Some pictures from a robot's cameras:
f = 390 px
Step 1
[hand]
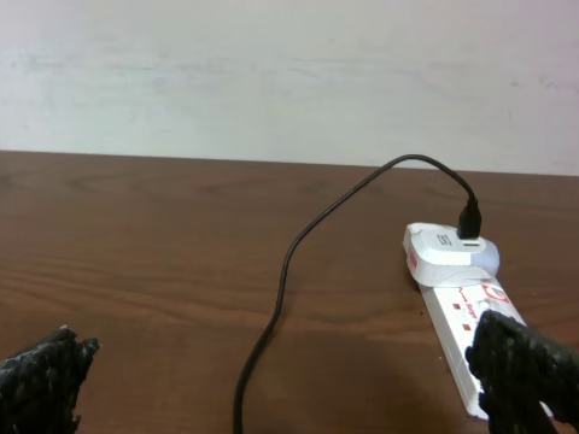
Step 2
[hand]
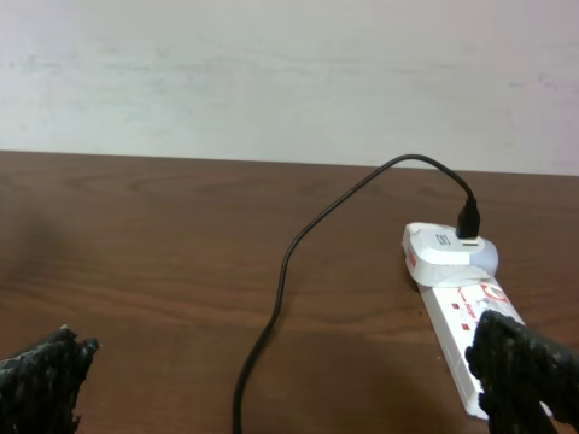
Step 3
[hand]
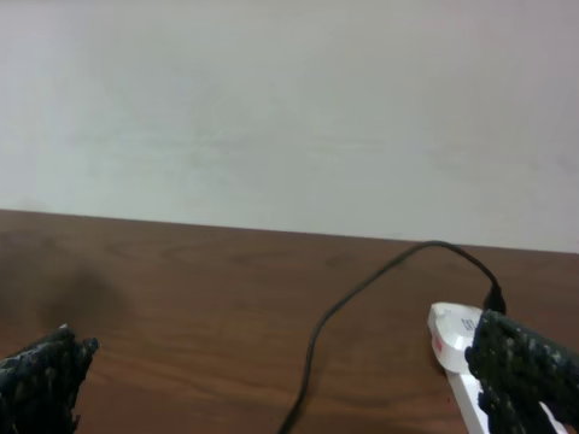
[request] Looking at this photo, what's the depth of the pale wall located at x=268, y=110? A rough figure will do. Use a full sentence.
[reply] From where the picture was taken, the pale wall located at x=268, y=110 is about 23 inches away.
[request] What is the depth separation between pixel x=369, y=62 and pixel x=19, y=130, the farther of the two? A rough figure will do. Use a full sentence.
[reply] The depth offset of pixel x=19, y=130 relative to pixel x=369, y=62 is 4 inches.
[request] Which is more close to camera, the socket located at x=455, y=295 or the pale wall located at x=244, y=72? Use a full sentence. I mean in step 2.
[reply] Measured from the camera, the closer of the socket located at x=455, y=295 and the pale wall located at x=244, y=72 is the socket.
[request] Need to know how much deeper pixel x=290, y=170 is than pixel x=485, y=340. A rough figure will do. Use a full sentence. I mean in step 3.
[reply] Along the optical axis, pixel x=290, y=170 is offset behind pixel x=485, y=340 by 21 inches.
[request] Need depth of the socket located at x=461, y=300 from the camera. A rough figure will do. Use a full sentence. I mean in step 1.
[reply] Relative to the camera, the socket located at x=461, y=300 sits at a depth of 13 inches.
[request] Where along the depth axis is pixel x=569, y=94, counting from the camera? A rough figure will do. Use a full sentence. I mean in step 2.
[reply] The image puts pixel x=569, y=94 at a depth of 22 inches.
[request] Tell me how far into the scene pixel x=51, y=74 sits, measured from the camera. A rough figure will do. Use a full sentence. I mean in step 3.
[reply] From the lens, pixel x=51, y=74 is about 24 inches away.
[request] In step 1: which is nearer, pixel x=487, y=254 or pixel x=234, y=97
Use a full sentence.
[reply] Comparing pixel x=487, y=254 and pixel x=234, y=97, the smaller distance from the camera belongs to pixel x=487, y=254.
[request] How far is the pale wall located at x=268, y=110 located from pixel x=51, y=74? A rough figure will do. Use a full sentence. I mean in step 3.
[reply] In the real scene, the pale wall located at x=268, y=110 and pixel x=51, y=74 are separated by 14 inches, point to point.
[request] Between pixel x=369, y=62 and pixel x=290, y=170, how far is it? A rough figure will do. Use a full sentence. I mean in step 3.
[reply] Taking depth into account, pixel x=290, y=170 and pixel x=369, y=62 are 8 inches apart.
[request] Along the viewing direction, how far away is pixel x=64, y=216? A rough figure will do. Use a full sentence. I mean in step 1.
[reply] From the lens, pixel x=64, y=216 is about 18 inches away.
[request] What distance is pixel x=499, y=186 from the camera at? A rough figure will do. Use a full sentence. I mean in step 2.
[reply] Looking through the camera, pixel x=499, y=186 is about 23 inches away.
